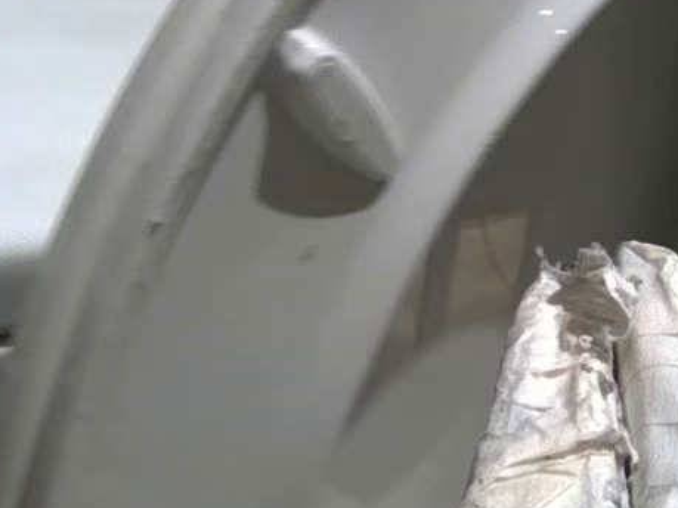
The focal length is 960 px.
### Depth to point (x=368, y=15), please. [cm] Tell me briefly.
23.0 centimetres or so.

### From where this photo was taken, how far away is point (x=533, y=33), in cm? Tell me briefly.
Estimated at 27.0 centimetres.

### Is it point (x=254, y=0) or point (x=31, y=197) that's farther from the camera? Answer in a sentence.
Point (x=31, y=197) is deeper.

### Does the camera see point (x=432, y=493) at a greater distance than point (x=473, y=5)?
yes

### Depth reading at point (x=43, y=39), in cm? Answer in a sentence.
Its depth is about 35.9 centimetres.

